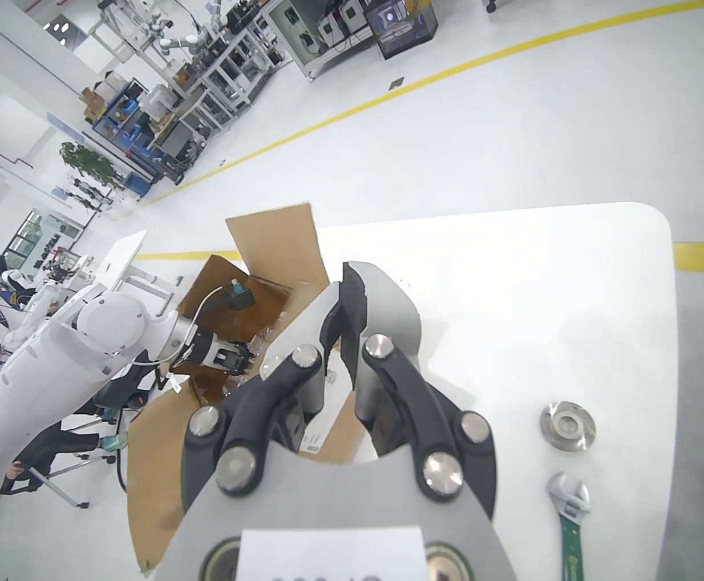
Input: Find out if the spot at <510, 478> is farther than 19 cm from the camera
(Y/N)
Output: Y
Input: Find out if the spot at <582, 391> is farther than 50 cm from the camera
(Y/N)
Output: N
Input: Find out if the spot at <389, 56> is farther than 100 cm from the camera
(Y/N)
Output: Y
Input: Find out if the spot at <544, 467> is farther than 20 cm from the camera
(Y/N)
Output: Y
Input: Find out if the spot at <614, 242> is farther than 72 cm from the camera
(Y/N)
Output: N
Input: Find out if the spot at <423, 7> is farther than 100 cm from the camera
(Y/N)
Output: Y
